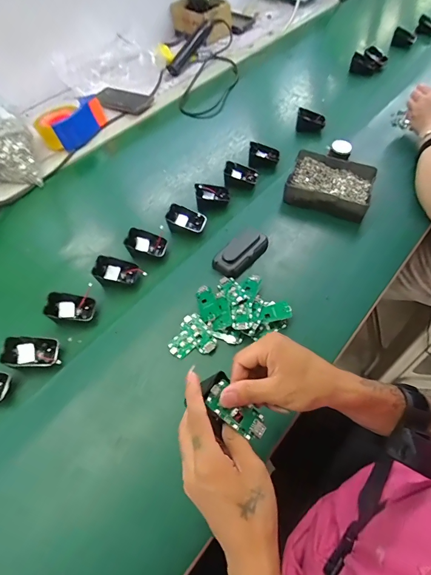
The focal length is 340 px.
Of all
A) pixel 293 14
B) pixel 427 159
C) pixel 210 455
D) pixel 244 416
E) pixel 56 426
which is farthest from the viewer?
pixel 293 14

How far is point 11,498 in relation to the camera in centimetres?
42.5

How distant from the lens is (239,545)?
274 millimetres

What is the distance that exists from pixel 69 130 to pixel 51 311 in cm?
47.2

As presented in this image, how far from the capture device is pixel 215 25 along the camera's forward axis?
1073 mm

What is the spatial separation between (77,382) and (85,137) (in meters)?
0.59

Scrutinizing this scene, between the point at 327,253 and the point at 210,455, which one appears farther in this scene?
the point at 327,253

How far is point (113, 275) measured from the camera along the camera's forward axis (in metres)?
0.58

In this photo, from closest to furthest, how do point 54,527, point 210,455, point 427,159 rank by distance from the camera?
point 210,455 < point 54,527 < point 427,159

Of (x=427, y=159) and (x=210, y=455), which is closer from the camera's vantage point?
(x=210, y=455)

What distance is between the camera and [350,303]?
77.2 centimetres

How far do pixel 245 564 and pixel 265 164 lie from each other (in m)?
0.67

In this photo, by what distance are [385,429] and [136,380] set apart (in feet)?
1.05

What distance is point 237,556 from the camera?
0.28 meters

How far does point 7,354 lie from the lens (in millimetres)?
489

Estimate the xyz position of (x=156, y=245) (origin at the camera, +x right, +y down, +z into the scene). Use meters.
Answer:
(-0.103, -0.072, 0.606)

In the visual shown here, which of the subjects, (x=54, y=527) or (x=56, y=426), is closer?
(x=54, y=527)

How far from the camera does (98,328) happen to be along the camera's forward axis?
545mm

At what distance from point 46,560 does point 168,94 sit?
1032 millimetres

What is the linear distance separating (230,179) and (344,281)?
0.33 metres

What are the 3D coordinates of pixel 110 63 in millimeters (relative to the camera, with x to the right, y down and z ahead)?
(-288, -614, 975)

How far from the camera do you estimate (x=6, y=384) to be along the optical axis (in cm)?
49.1

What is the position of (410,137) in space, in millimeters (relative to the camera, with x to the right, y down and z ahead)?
(463, -354, 787)
